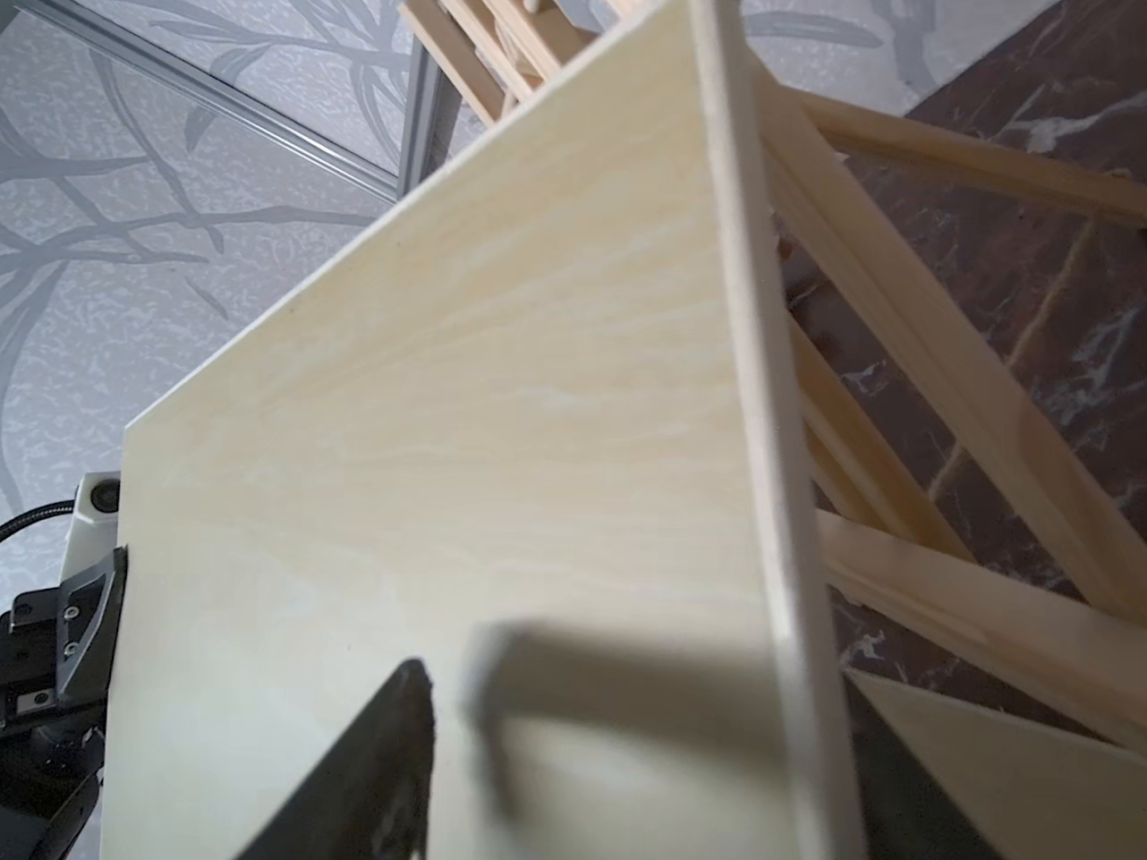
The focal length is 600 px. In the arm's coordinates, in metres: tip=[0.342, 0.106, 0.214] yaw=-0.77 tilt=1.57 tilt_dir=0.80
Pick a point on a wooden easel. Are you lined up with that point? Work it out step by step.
Wooden easel: pixel (1127, 659)
Where the gripper would land if lowered straight down: (614, 686)
Error right in the picture: about 0.030 m
Error up in the picture: about 0.025 m
Picture right, in the arm's axes = (cos(yaw), sin(yaw)) = (cos(-0.77), sin(-0.77)) = (0.718, -0.696)
Picture up, in the arm's axes = (-sin(yaw), cos(yaw)) = (0.696, 0.718)
Move = error right * picture right + error up * picture up = 0.030 * (0.718, -0.696) + 0.025 * (0.696, 0.718) = (0.039, -0.003) m
New position = tip + move = (0.342, 0.106) + (0.039, -0.003) = (0.381, 0.103) m
Distance to move = sqrt(0.039^2 + (-0.003)^2) = 0.039 m
Lined up (within 0.02 m)? 0.039 >= 0.02, so no
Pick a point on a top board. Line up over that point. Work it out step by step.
Top board: pixel (489, 443)
Where the gripper would land if lowered straight down: (614, 686)
Error right in the picture: about 0.017 m, ignoring height (the point only appears left of the landing spot because of the viewpoint)
Error up in the picture: about 0.019 m
Picture right, in the arm's axes = (cos(yaw), sin(yaw)) = (cos(-0.77), sin(-0.77)) = (0.718, -0.696)
Picture up, in the arm's axes = (-sin(yaw), cos(yaw)) = (0.696, 0.718)
Move = error right * picture right + error up * picture up = 0.017 * (0.718, -0.696) + 0.019 * (0.696, 0.718) = (0.025, 0.002) m
New position = tip + move = (0.342, 0.106) + (0.025, 0.002) = (0.367, 0.108) m
Distance to move = sqrt(0.025^2 + 0.002^2) = 0.025 m
Lined up already (within 0.02 m)? 0.025 >= 0.02, so no
